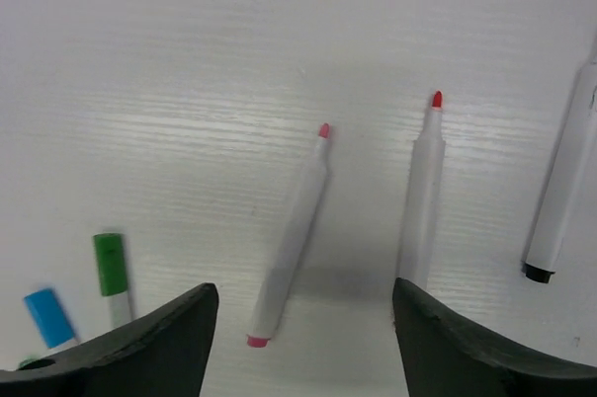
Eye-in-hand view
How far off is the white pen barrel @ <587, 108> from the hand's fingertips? 141 millimeters
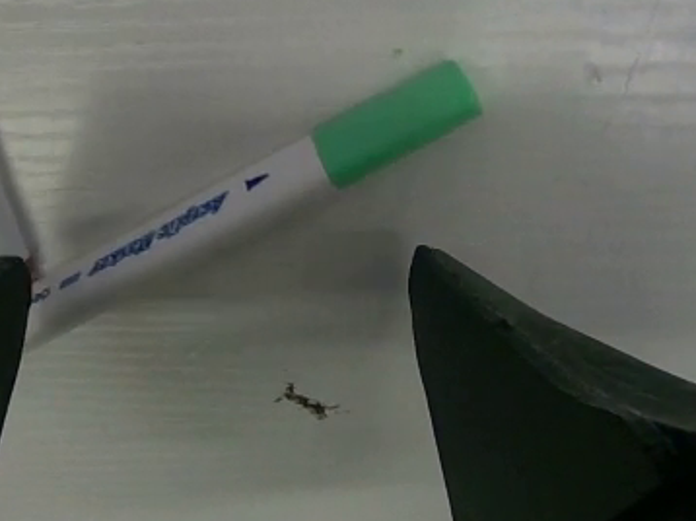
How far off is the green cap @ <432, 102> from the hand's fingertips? 52 millimeters
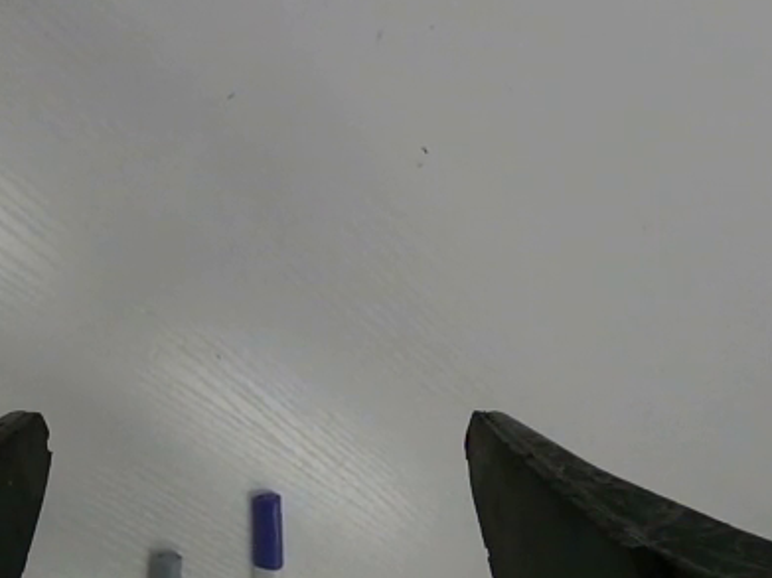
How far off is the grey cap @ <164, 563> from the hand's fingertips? 179 millimeters
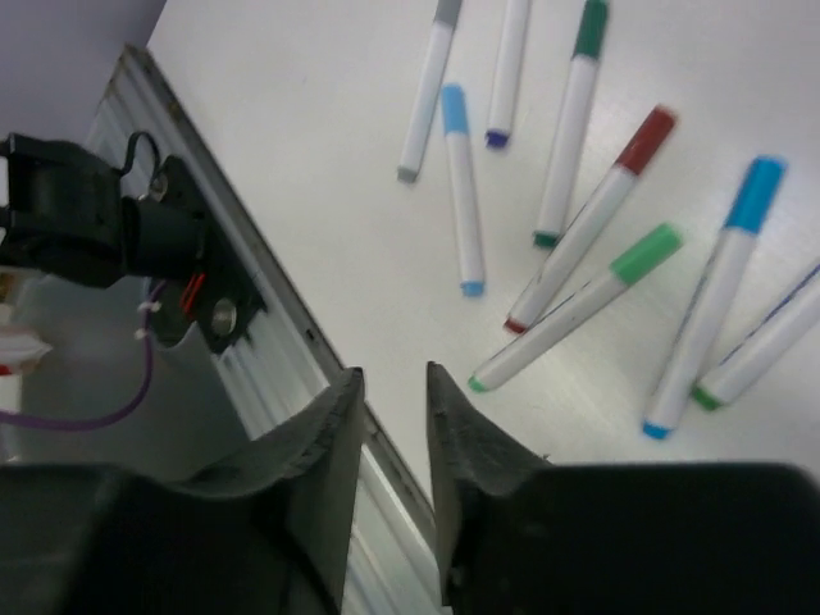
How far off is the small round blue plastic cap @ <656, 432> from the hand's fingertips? 130 millimeters
